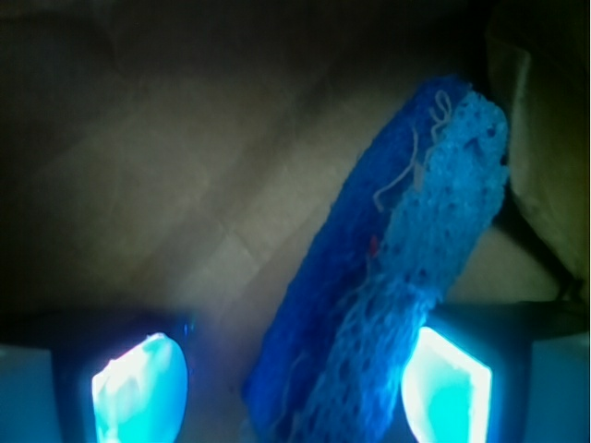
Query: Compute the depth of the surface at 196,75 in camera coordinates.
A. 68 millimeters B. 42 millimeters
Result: A
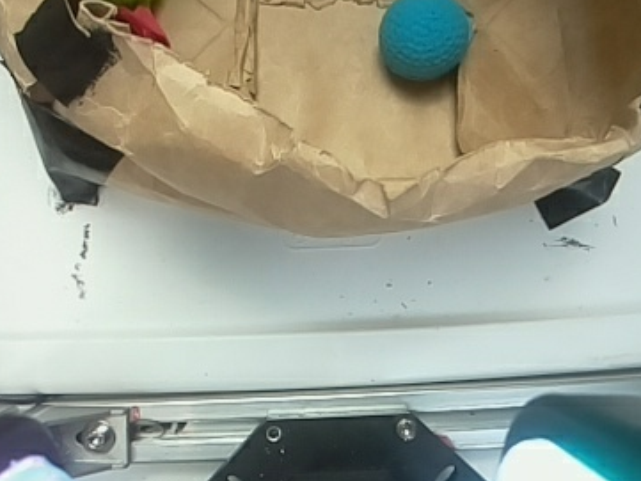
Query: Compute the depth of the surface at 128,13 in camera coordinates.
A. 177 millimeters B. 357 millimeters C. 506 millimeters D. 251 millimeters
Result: D
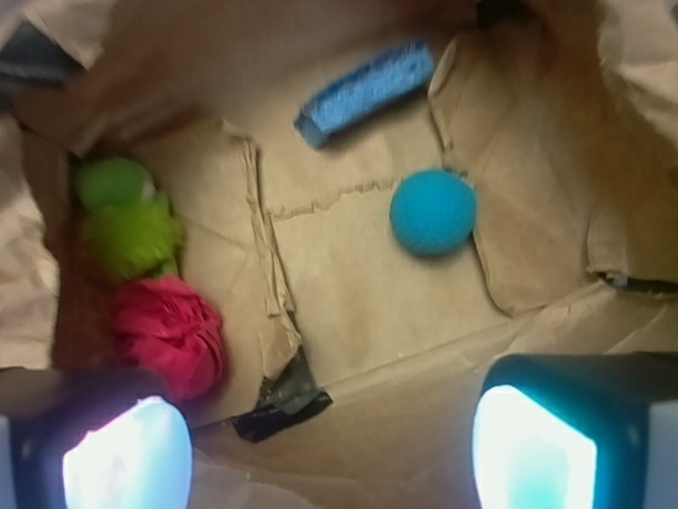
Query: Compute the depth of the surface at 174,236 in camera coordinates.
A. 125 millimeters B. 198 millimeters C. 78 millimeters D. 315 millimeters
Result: B
